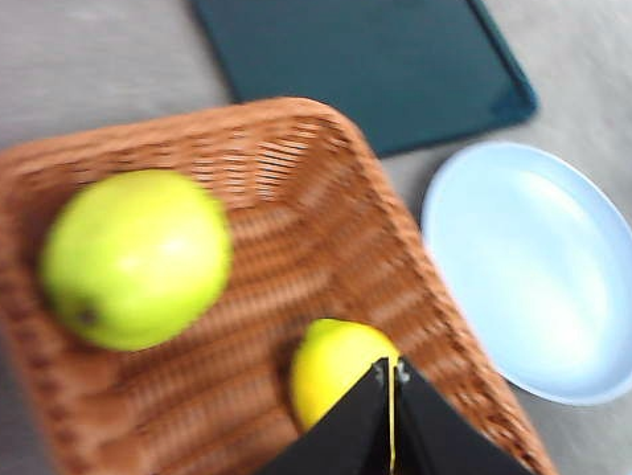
> Does a 0.18 m opening suffice to grasp the green apple across its width? (Y/N)
Y
> How far is the lemon at (336, 353) from me, looking through this camera? Use a full sentence.
As far as I can tell, the lemon at (336, 353) is 0.289 m from the camera.
> Compute the depth of the plate at (545, 269) in camera coordinates. Use a full sentence.
The plate at (545, 269) sits 0.458 m from the camera.
